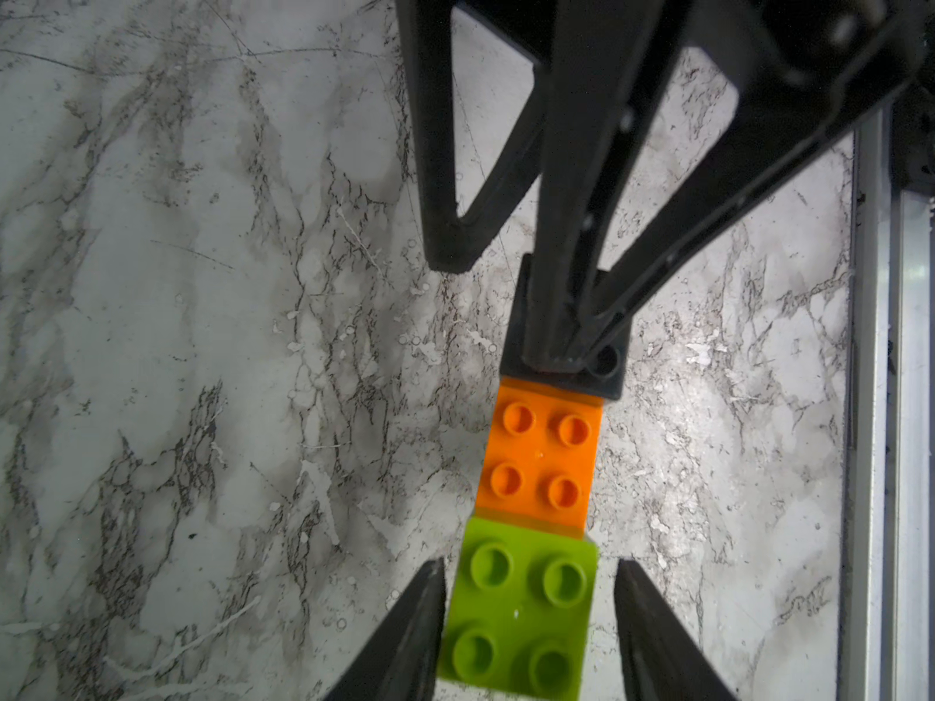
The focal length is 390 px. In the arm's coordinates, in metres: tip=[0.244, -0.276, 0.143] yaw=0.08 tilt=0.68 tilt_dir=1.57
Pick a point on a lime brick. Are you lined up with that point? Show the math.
Lime brick: at (519, 612)
Where the gripper would land if lowered vertically: (525, 578)
Offset right in the picture ~ -0.002 m
Offset up in the picture ~ -0.002 m
Picture right, in the arm's axes = (cos(yaw), sin(yaw)) = (cos(0.08), sin(0.08)) = (0.997, 0.080)
Picture up, in the arm's axes = (-sin(yaw), cos(yaw)) = (-0.080, 0.997)
Move = offset right * picture right + offset up * picture up = -0.002 * (0.997, 0.080) + (-0.002) * (-0.080, 0.997) = (-0.002, -0.002) m
New position = tip + move = (0.244, -0.276) + (-0.002, -0.002) = (0.242, -0.278) m
Length of the move = sqrt((-0.002)**2 + (-0.002)**2) = 0.003 m
Lined up (within 0.02 m)? 0.003 < 0.02, so yes
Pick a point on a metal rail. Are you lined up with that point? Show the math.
Metal rail: at (921, 425)
Where the gripper would land if lowered vertically: (525, 578)
Offset right in the picture ~ 0.264 m
Offset up in the picture ~ 0.042 m
Picture right, in the arm's axes = (cos(yaw), sin(yaw)) = (cos(0.08), sin(0.08)) = (0.997, 0.080)
Picture up, in the arm's axes = (-sin(yaw), cos(yaw)) = (-0.080, 0.997)
Move = offset right * picture right + offset up * picture up = 0.264 * (0.997, 0.080) + 0.042 * (-0.080, 0.997) = (0.260, 0.063) m
New position = tip + move = (0.244, -0.276) + (0.260, 0.063) = (0.504, -0.213) m
Length of the move = sqrt(0.260**2 + 0.063**2) = 0.268 m
Lined up (within 0.02 m)? 0.268 >= 0.02, so no
